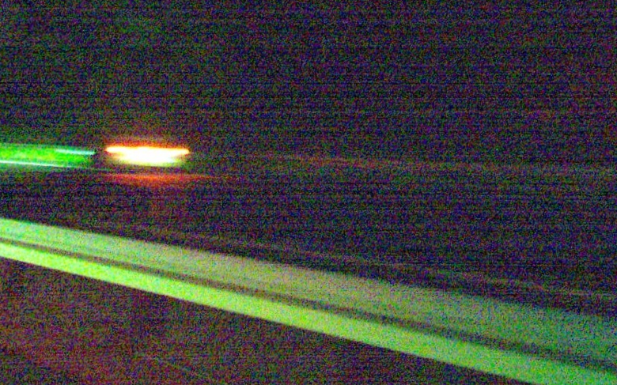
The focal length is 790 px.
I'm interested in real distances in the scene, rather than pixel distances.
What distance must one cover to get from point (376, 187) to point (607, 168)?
6.83 metres

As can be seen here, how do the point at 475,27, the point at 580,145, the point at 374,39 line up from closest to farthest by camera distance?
the point at 580,145 → the point at 475,27 → the point at 374,39

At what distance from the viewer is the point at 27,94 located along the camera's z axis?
188 feet

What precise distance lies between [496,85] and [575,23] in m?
4.01

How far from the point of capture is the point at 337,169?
30.3 metres

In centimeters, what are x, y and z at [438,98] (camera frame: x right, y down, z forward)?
(528, -368, 3138)

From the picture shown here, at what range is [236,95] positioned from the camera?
131ft

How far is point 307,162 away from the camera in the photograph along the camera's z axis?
31170 mm

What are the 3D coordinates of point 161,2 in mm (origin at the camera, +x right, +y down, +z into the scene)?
(-8580, -10847, 46330)

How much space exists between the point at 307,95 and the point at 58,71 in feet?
82.0

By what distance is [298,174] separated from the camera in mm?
31116

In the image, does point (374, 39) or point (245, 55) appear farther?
point (245, 55)

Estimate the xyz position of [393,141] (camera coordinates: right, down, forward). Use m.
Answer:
(3.77, -2.18, 34.31)

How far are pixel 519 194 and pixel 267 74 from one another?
65.8ft

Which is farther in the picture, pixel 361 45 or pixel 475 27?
pixel 361 45

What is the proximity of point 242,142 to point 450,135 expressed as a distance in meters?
12.9

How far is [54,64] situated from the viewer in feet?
187

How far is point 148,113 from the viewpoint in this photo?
153ft

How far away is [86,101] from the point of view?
51104 millimetres

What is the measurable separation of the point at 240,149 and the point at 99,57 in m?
19.1

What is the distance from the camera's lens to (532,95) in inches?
1172

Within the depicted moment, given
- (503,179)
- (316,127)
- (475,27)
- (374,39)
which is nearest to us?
(503,179)
